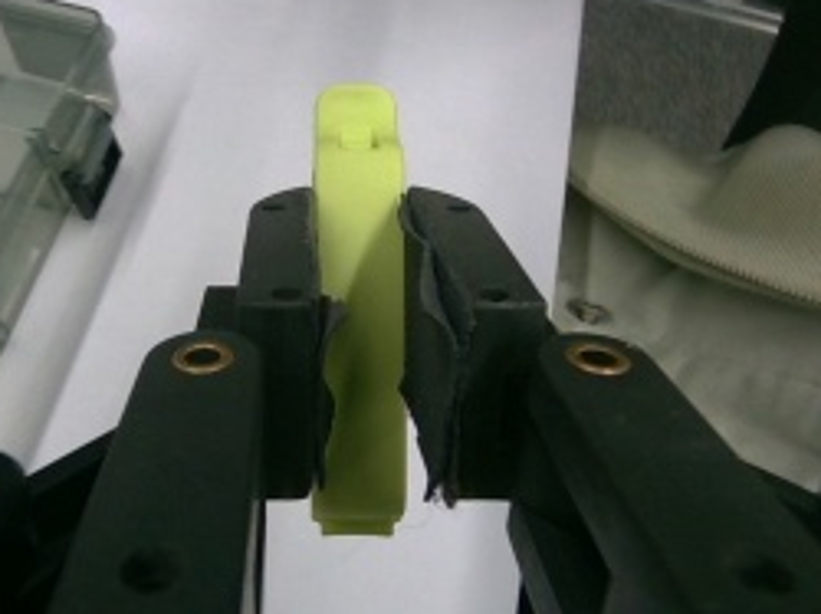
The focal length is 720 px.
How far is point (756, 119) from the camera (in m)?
0.45
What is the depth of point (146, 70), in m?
0.27
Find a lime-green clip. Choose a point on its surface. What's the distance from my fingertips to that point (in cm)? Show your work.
Where the fingertips would meet: pixel (375, 292), depth ≈ 11.2 cm
Lime-green clip: pixel (356, 175), depth ≈ 9.6 cm
Ahead = object depth - fingertip depth = 9.6 - 11.2 = -1.6 cm
Right of the fingertips ≈ -0.4 cm
Down from the fingertips ≈ -1.6 cm
Total distance = √(ahead² + right² + down²) = √((-1.6)² + (-0.4)² + (-1.6)²) = 2.3 cm
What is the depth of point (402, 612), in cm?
18.9
